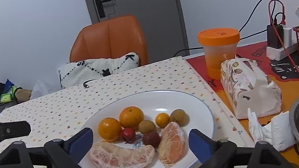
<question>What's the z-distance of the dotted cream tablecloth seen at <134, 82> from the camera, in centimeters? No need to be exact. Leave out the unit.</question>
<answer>49</answer>
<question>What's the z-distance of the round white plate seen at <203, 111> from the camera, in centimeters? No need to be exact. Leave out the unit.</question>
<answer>26</answer>
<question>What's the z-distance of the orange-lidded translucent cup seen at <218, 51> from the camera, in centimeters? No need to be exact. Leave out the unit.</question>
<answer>36</answer>
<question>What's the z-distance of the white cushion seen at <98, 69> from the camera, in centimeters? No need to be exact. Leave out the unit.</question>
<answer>90</answer>
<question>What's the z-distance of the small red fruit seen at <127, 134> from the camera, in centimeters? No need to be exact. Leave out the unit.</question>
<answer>27</answer>
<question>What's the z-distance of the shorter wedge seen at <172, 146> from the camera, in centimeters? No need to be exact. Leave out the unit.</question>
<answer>23</answer>
